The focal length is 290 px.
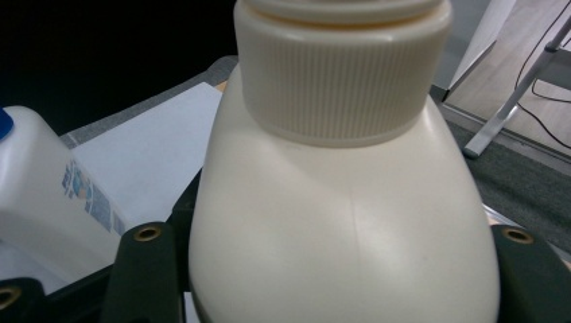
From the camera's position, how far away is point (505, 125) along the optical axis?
1.467 meters

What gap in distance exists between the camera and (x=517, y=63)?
184.9 centimetres

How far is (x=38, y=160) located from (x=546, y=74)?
171.7 cm

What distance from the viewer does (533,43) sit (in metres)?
2.022

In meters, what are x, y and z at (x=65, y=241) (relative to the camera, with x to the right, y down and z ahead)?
(-0.169, 0.061, 0.223)

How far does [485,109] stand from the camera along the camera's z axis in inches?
61.06

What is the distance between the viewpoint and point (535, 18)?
227.4cm

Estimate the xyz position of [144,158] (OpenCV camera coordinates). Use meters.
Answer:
(-0.214, -0.006, 0.448)

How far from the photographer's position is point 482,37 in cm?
152.1

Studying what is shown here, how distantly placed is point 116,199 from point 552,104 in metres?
2.098

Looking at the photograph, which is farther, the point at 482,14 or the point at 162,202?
the point at 482,14

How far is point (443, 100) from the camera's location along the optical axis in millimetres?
1593

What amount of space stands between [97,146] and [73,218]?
281 millimetres

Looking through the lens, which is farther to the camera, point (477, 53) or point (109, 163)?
point (477, 53)

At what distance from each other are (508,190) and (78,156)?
147.3cm

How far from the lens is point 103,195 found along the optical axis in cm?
28.5

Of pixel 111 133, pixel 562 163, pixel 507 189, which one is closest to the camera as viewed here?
pixel 111 133
